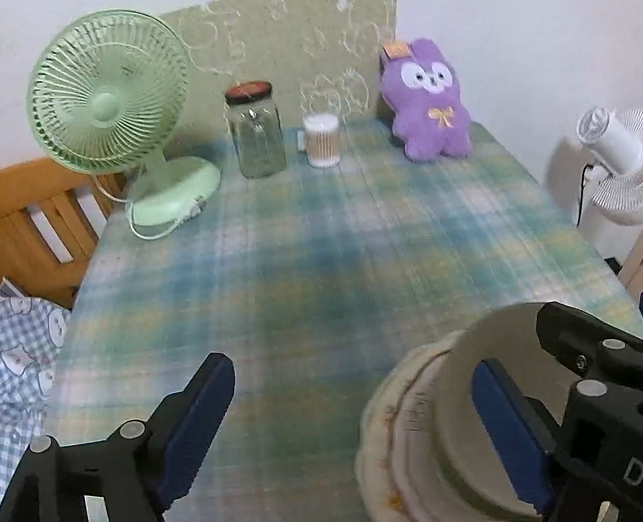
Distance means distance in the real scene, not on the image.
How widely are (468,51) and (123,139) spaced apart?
1.959 feet

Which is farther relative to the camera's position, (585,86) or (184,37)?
(585,86)

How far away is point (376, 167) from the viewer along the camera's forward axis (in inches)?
21.09

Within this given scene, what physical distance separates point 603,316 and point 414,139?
0.376m

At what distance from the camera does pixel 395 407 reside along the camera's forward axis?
0.780 ft

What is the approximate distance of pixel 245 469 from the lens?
254 millimetres

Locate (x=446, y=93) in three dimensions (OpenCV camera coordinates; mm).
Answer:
(194, -269, 496)

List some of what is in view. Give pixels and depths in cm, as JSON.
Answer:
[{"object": "scalloped plate", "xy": [394, 492], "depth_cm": 19.3}, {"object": "bowl", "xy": [460, 410], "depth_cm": 15.6}]

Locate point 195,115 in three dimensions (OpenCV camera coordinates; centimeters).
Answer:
(-23.4, -26.3, 58.3)

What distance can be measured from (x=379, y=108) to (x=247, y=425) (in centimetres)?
57.8

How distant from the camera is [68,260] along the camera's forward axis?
0.740m

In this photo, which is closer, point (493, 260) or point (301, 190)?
point (493, 260)

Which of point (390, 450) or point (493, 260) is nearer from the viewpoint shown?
point (390, 450)

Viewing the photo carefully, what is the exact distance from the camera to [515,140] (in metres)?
0.696

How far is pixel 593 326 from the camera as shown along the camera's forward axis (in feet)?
0.275

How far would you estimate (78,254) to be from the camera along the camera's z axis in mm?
721

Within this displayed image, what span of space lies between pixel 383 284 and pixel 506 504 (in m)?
0.274

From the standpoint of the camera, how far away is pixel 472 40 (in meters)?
0.529
